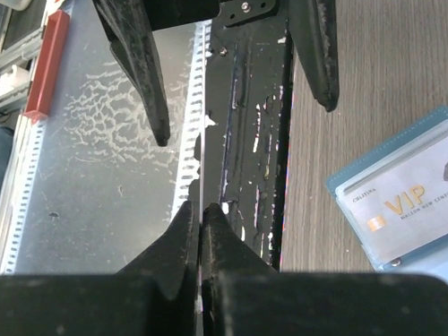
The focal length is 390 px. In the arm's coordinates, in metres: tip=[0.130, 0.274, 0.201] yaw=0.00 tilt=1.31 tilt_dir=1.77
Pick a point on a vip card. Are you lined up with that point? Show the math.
Vip card: at (424, 196)
Going straight down, the gripper lands at: (355, 261)
Error right in the picture ≈ 0.057 m
Error up in the picture ≈ 0.036 m
Picture right, in the arm's axes = (cos(yaw), sin(yaw)) = (cos(0.00), sin(0.00)) = (1.000, 0.000)
Picture up, in the arm's axes = (-sin(yaw), cos(yaw)) = (0.000, 1.000)
Move = error right × picture right + error up × picture up = 0.057 × (1.000, 0.000) + 0.036 × (0.000, 1.000) = (0.057, 0.036) m
New position = tip + move = (0.130, 0.274) + (0.057, 0.036) = (0.187, 0.310) m
Distance to move = √(0.057² + 0.036²) = 0.067 m
Lined up (within 0.02 m)? 0.067 ≥ 0.02, so no
